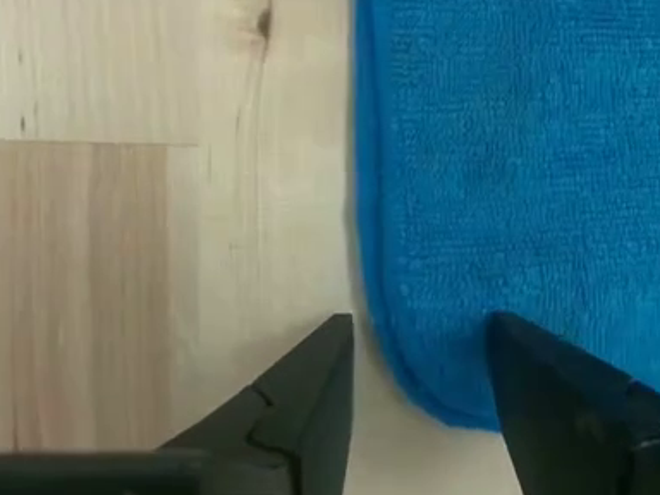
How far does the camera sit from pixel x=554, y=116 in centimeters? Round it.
12 cm
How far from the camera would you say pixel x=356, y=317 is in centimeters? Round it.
11 cm
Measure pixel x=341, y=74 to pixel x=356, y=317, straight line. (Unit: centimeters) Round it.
5 cm
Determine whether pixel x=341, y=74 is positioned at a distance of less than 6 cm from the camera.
No
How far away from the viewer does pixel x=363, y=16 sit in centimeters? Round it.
12 cm
